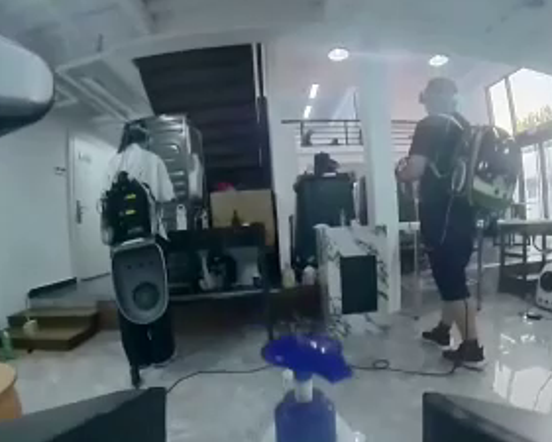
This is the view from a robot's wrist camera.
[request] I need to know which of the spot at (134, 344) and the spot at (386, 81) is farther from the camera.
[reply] The spot at (386, 81).
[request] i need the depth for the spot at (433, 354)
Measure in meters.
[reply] Approx. 1.50m.
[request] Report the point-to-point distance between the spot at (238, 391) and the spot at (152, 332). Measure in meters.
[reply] Approx. 0.71m.
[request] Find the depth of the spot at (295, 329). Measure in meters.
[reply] Approx. 2.10m.
